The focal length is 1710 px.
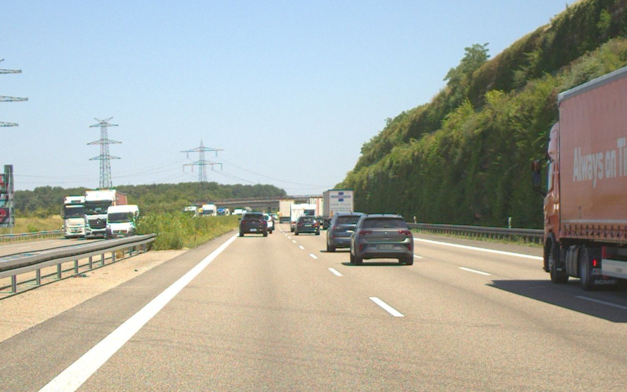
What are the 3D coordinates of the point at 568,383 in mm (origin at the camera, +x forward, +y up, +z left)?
(15388, -1674, -2288)

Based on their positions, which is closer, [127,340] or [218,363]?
[218,363]

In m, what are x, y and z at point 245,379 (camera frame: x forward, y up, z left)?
(15.79, -1.68, 0.63)

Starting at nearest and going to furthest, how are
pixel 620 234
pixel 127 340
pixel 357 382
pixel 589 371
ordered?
pixel 357 382 < pixel 589 371 < pixel 127 340 < pixel 620 234

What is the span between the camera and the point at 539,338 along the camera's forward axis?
68.2 feet

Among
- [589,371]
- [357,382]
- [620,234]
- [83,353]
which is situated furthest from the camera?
[620,234]

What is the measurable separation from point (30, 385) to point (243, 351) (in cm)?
426

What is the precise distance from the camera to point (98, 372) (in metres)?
16.3

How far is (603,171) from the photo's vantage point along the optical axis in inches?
1309

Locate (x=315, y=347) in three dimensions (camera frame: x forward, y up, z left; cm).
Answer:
(1950, -172, -2)

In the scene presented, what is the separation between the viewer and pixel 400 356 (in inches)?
719

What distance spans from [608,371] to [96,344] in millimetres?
6038

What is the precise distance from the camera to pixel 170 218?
77009 millimetres

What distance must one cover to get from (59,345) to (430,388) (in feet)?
19.1

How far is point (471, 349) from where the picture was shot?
19244mm

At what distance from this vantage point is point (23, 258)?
110ft

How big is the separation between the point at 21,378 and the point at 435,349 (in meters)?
5.40

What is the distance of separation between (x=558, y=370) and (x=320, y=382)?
2.65 metres

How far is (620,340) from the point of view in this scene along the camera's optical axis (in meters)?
20.6

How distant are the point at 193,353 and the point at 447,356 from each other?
9.05 feet

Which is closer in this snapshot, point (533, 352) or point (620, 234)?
point (533, 352)

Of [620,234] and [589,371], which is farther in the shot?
[620,234]

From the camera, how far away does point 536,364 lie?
1741cm
